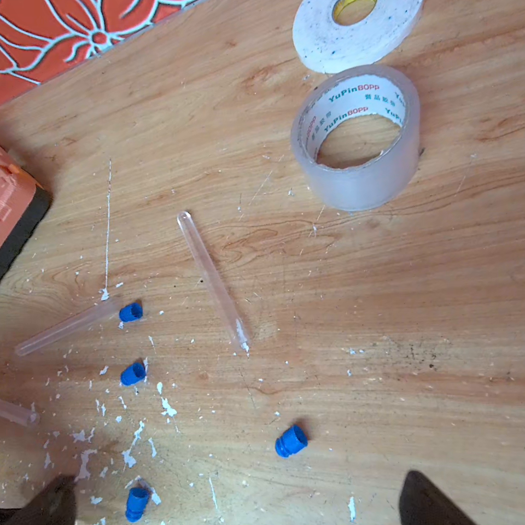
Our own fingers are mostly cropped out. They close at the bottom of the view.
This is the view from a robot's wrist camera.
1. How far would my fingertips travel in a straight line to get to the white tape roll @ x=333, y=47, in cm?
37.8 centimetres
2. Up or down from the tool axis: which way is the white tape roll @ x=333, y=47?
Up
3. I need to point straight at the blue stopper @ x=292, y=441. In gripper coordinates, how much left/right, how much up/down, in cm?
Right 3.6 centimetres and down 12.1 centimetres
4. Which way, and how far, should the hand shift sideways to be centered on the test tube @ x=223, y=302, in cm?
Left 1.7 centimetres
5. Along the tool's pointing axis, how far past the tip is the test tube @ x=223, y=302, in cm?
22.5 centimetres
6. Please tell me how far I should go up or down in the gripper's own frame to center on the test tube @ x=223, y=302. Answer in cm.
Down 7.2 centimetres
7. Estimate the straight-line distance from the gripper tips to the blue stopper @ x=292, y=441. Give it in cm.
17.7 centimetres
